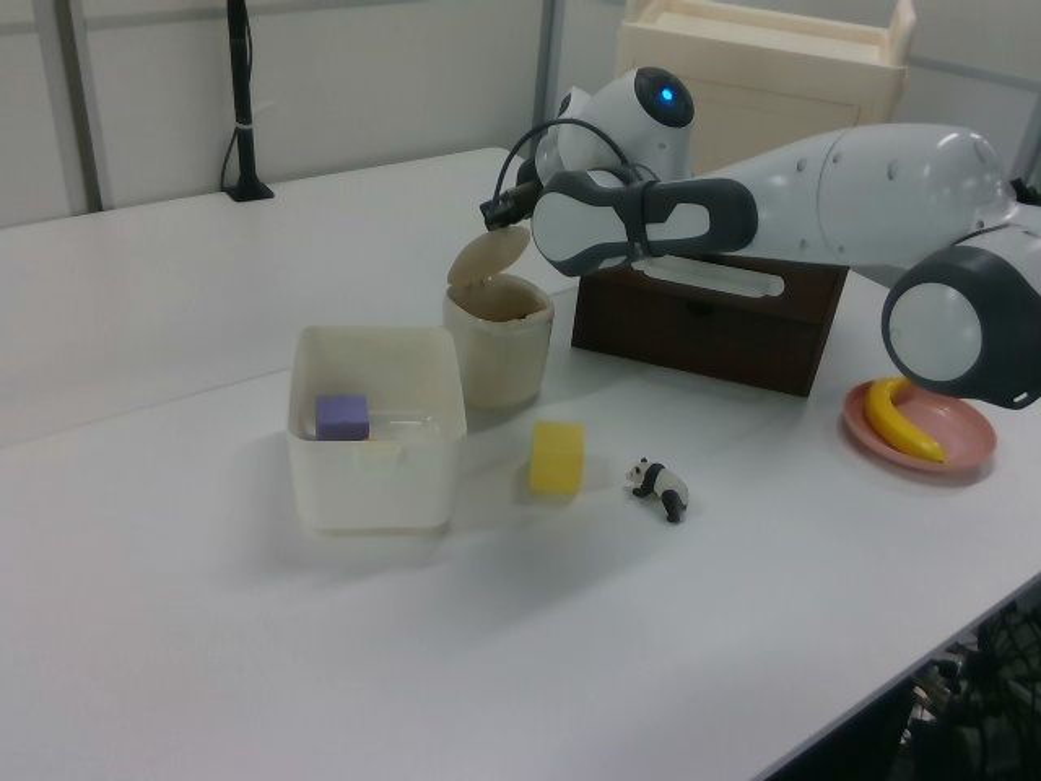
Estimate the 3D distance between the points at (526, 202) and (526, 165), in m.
0.041
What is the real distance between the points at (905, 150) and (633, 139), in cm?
30.2
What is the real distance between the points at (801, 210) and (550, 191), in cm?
25.4
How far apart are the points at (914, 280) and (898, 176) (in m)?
0.094
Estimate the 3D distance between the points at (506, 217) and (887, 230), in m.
0.555
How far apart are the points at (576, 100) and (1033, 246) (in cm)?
55.3
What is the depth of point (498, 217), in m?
1.161
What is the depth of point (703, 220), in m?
0.823
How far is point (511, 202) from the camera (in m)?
1.145
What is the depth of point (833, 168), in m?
0.758
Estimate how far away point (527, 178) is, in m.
1.107
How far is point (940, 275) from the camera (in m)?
0.653
